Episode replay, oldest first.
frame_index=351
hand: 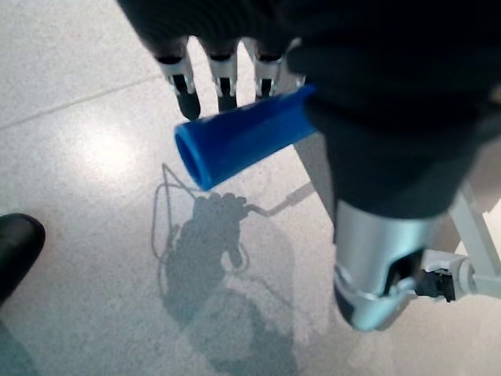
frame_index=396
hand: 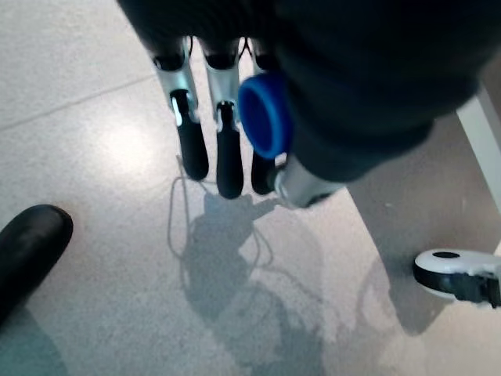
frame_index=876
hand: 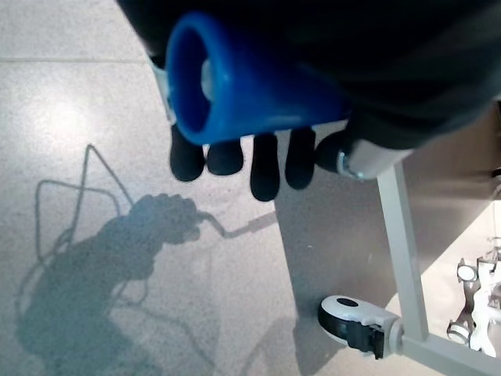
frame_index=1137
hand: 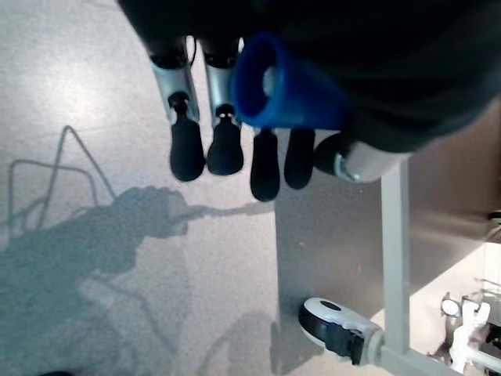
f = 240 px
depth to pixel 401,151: 80 millimetres
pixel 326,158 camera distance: 110 millimetres
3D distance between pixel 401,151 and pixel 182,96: 91 millimetres
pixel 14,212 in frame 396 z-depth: 304 millimetres
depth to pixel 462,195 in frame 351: 375 millimetres
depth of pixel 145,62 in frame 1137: 354 millimetres
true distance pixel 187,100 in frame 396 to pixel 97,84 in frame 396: 322 millimetres
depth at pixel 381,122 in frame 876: 72 millimetres
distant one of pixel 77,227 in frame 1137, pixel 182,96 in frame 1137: pixel 77,227 in frame 1137
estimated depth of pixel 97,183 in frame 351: 359 millimetres
